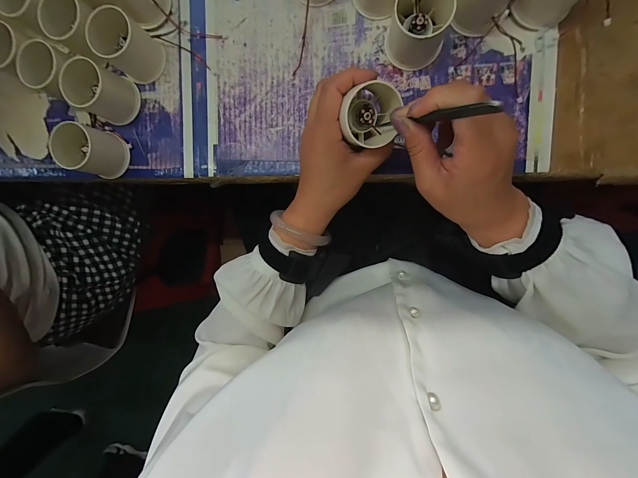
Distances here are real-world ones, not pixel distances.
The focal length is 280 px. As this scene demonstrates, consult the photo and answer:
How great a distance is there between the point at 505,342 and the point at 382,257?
0.165 metres

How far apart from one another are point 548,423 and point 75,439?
1832 millimetres

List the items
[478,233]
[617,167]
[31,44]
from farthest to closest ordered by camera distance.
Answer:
1. [31,44]
2. [617,167]
3. [478,233]

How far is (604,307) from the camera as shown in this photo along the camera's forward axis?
0.228m

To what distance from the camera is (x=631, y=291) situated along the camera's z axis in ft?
0.752

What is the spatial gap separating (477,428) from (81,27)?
1.591 ft

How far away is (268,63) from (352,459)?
36.2 cm

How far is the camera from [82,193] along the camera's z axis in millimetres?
510

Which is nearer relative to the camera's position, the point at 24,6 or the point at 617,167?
the point at 617,167

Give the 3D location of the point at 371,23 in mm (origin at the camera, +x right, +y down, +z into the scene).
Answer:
(55, -226, 288)

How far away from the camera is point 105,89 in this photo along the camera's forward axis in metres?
0.311

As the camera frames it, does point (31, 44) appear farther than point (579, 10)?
Yes

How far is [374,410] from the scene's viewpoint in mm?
174

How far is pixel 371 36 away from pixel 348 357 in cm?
31.4

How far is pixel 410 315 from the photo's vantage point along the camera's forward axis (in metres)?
0.231

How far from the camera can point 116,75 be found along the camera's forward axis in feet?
1.048

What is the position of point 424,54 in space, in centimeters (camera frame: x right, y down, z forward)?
(10.7, -18.7, 28.0)

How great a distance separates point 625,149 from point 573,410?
253mm

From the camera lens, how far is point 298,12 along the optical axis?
11.84 inches

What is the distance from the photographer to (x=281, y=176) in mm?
316

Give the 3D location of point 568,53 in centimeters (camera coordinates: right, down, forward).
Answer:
(23.8, -17.7, 26.3)

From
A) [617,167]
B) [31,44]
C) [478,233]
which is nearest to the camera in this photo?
[478,233]
